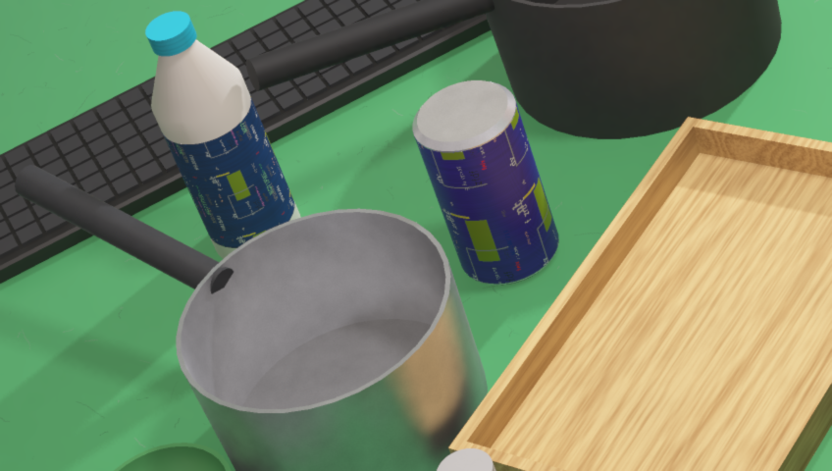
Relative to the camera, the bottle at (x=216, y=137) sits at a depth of 1.47m.
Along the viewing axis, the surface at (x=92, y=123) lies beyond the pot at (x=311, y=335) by 0.23m.
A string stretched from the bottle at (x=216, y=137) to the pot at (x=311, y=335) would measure 0.14m.
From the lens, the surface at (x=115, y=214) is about 1.43m away.
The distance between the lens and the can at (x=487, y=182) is 1.39m.
